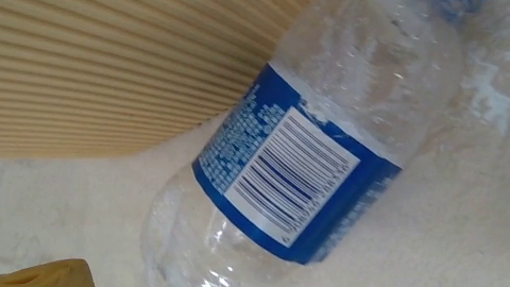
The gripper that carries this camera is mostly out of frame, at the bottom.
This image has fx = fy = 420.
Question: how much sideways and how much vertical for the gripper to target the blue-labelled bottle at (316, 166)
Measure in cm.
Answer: Right 0.3 centimeters, up 1.1 centimeters

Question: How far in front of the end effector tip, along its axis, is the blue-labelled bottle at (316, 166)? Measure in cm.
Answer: 3.1 centimeters

